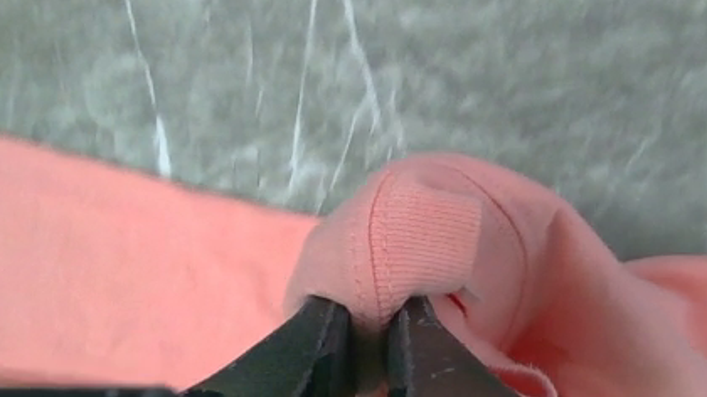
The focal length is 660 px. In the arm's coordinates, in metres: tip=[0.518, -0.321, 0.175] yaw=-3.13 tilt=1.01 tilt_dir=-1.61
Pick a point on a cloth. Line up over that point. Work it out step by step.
Cloth: pixel (27, 264)
Where the gripper would land: (366, 283)
Offset right in the picture ≈ -0.152 m
Offset up in the picture ≈ 0.006 m
Picture right, in the arm's axes = (cos(yaw), sin(yaw)) = (cos(-3.13), sin(-3.13)) = (-1.000, -0.012)
Picture up, in the arm's axes = (-sin(yaw), cos(yaw)) = (0.012, -1.000)
Move = offset right · picture right + offset up · picture up = -0.152 · (-1.000, -0.012) + 0.006 · (0.012, -1.000) = (0.152, -0.004) m
Goal = tip + move = (0.518, -0.321) + (0.152, -0.004) = (0.670, -0.325) m
Distance to move = √(0.152² + (-0.004)²) = 0.152 m
Lined up before the move (within 0.02 m)? 0.152 ≥ 0.02, so no
